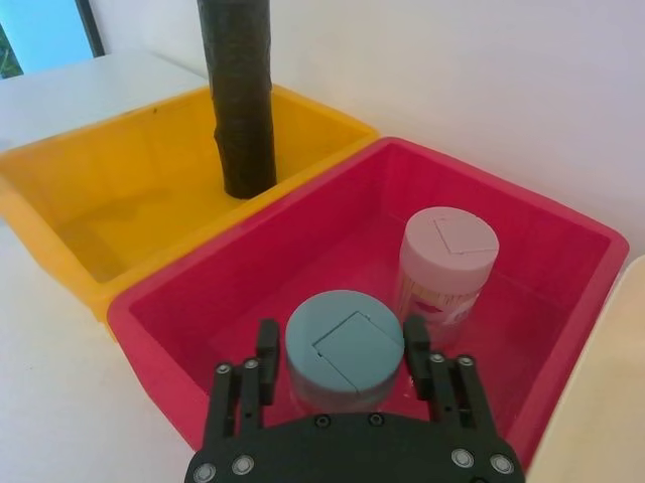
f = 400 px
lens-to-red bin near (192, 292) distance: 22.2 centimetres
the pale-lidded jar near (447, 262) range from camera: 20.2 centimetres
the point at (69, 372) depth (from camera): 24.0 centimetres
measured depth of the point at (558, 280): 27.1 centimetres
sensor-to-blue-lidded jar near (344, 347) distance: 16.0 centimetres
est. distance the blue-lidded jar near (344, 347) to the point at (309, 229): 13.5 centimetres
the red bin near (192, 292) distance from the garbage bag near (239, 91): 15.6 centimetres
